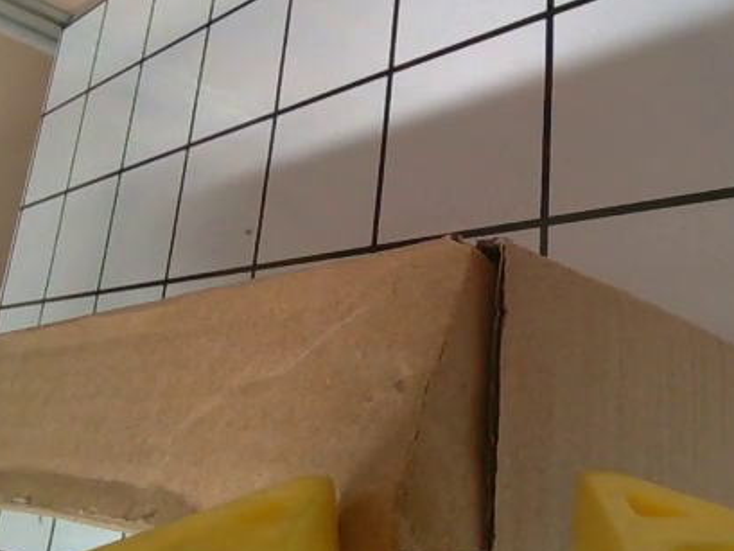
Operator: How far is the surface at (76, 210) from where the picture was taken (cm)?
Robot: 63.9 cm.
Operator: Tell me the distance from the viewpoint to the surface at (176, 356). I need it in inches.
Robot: 5.9 in.
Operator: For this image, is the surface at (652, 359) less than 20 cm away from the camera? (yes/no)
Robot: Yes.
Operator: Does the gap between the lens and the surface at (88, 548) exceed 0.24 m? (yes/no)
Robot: Yes.
